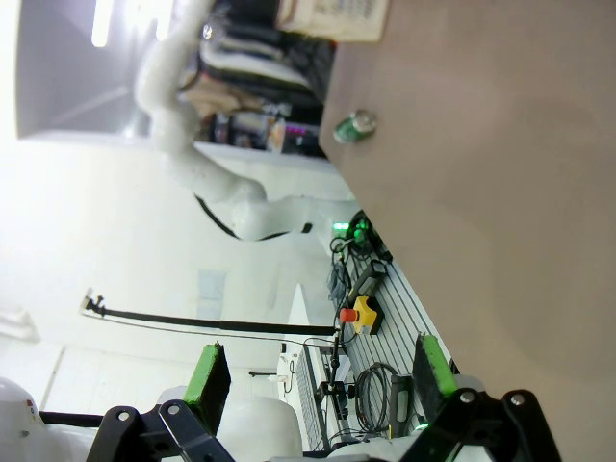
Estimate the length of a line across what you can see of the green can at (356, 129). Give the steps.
True size ~ 5.6 cm
Edges: (349, 115), (361, 139)
Size in pixels = sqrt((361 - 349)**2 + (139 - 115)**2) = 27 px
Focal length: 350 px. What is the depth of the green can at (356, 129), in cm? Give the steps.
Distance = focal length * true size / size in pixels = 350 * 5.6 / 27 = 72.6 cm
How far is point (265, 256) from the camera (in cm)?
214.2
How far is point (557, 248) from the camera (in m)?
0.249
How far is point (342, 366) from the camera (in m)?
1.028
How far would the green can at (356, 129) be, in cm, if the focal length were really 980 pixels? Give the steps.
Distance = focal length * true size / size in pixels = 980 * 5.6 / 27 = 203.3 cm
